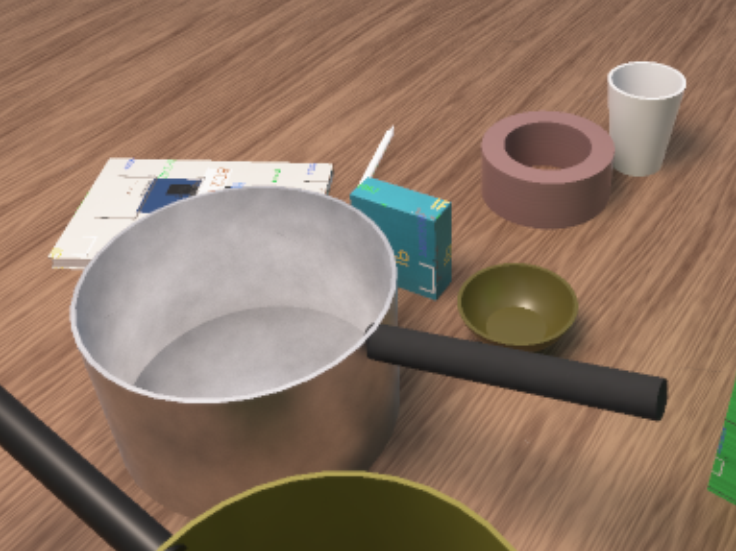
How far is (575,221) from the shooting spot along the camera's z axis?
78.0 cm

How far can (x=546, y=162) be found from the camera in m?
0.849

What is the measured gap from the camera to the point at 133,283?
65.0 centimetres

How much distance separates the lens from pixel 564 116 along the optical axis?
827 mm

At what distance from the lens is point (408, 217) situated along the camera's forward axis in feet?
2.244

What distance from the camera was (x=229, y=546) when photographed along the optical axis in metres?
0.476

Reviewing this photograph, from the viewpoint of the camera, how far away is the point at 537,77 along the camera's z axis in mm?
977

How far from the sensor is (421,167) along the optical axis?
862 millimetres
